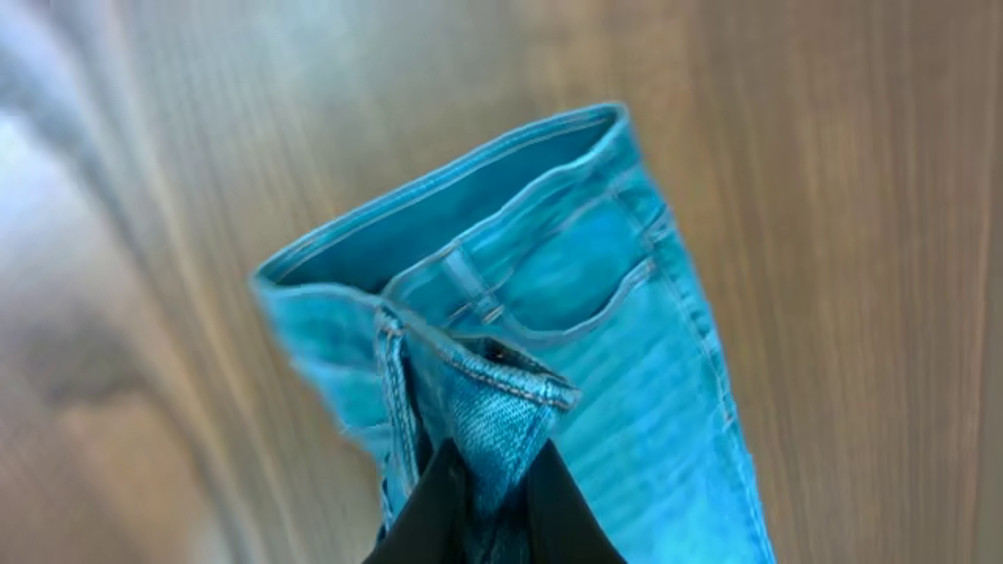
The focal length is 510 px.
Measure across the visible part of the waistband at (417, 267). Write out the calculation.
Actual size ≈ 22.4 cm
Endpoints: (279, 337), (638, 156)
Size in pixels = √((638 - 279)² + (337 - 156)²) = 402 px
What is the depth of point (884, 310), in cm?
40.6
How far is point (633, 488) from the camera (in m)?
0.358
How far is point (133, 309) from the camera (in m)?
0.234
